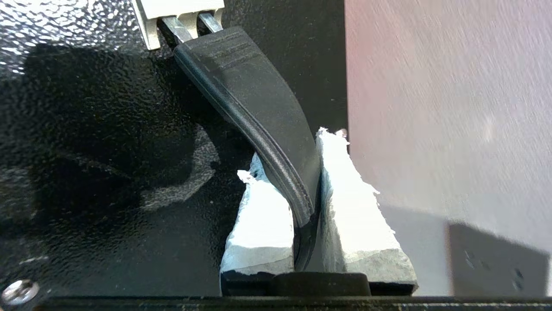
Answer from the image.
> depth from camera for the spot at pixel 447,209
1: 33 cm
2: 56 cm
1
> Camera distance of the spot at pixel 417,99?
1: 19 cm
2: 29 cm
2
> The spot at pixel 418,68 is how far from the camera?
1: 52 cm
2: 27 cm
2
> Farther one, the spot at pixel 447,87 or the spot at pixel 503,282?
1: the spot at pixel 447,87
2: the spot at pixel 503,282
2
